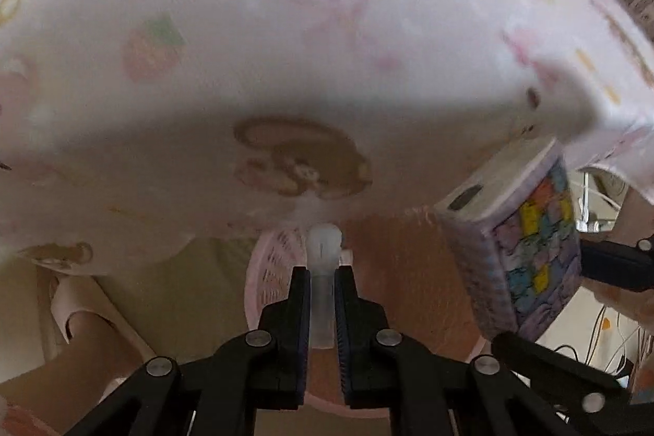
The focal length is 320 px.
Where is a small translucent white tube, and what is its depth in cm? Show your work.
Location: (324, 239)
Opposite edges: (324, 224), (324, 348)
Span in the image = 348 − 224 = 124 px
Actual span ≈ 5.1 cm
Depth = focal length × actual span / span in the image = 320 × 5.1 / 124 = 13.2 cm
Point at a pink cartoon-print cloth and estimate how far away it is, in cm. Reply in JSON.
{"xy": [162, 74], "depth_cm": 8.2}
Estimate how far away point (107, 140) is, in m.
0.078
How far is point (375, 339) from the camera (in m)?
0.078
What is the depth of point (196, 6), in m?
0.091
